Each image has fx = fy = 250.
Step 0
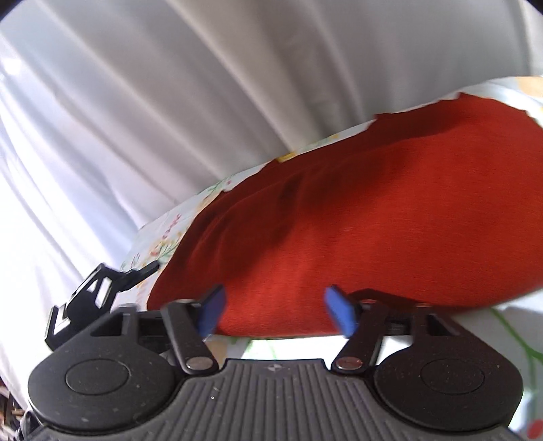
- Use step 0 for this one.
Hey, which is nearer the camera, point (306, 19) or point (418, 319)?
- Point (418, 319)
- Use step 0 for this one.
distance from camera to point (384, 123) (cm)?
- 27.0 centimeters
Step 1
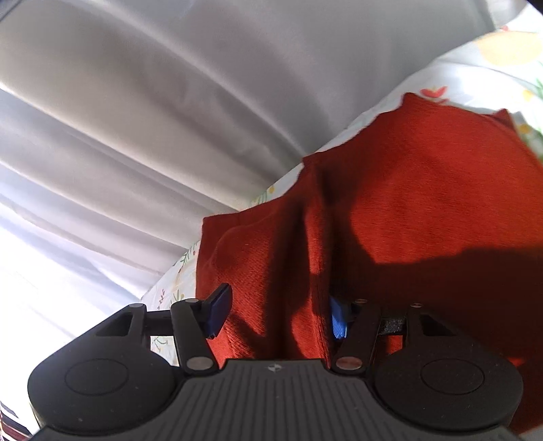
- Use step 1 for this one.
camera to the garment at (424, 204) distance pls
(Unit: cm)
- 13.5 centimeters
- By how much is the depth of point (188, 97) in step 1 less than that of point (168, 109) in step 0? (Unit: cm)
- 10.8 centimeters
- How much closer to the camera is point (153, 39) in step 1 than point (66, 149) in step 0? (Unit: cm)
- 31.2 centimeters
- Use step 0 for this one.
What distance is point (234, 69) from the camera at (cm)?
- 31.1 centimeters
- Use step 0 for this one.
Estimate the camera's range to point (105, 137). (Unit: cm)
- 47.1 centimeters
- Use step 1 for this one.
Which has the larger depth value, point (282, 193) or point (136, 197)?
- Point (136, 197)
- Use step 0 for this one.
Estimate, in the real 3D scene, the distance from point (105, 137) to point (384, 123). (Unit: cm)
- 57.7 centimeters
